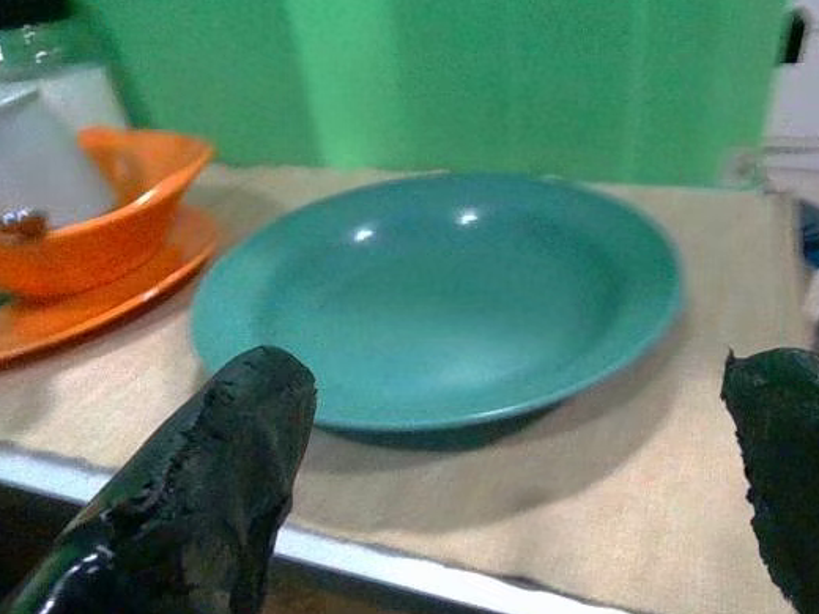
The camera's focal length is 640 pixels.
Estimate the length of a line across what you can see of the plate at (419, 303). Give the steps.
Actual size ≈ 21.2 cm
Opposite edges: (193, 332), (677, 272)
Size in the image = √((677 − 193)² + (332 − 272)²) = 488 px
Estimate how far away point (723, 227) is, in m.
0.365
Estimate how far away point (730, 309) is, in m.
0.296
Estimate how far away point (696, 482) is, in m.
0.217
